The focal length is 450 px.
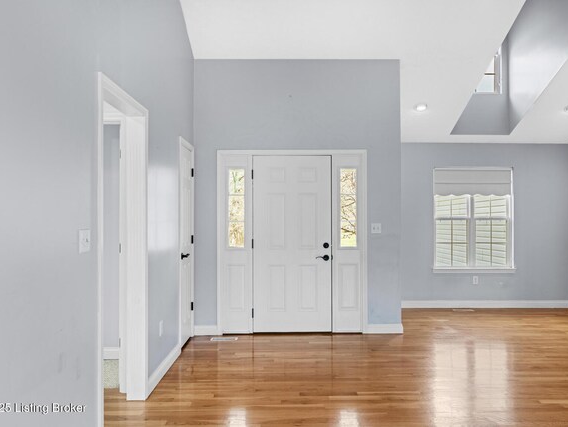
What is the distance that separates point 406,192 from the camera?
666 centimetres

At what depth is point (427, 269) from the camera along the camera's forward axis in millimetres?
6655

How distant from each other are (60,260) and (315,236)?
11.2 ft

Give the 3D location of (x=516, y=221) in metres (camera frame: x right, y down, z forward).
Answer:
(3.50, 0.12, 6.65)

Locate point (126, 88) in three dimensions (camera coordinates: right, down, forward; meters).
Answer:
(-1.05, -0.84, 3.02)

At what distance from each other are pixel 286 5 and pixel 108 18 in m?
2.32

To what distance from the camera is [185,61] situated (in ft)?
15.8

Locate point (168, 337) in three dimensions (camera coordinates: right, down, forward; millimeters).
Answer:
(-1049, 1123, 4082)

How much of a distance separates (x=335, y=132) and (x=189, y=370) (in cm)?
301

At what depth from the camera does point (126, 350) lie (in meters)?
3.40

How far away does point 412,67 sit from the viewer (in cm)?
521

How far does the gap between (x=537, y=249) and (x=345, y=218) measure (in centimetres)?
341

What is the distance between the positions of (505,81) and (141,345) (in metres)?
5.86

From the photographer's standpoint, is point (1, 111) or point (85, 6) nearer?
point (1, 111)

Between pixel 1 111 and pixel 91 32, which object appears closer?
pixel 1 111

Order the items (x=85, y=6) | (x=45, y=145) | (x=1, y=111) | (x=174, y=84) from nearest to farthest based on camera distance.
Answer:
(x=1, y=111) < (x=45, y=145) < (x=85, y=6) < (x=174, y=84)

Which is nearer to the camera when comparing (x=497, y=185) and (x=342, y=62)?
(x=342, y=62)

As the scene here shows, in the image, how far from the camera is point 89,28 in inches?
95.9

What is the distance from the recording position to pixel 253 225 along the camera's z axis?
207 inches

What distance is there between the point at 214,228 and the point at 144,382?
86.0 inches

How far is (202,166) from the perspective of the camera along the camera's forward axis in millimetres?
5236

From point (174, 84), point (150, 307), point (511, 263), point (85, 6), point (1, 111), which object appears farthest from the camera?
point (511, 263)

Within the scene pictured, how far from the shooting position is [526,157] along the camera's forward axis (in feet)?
21.8
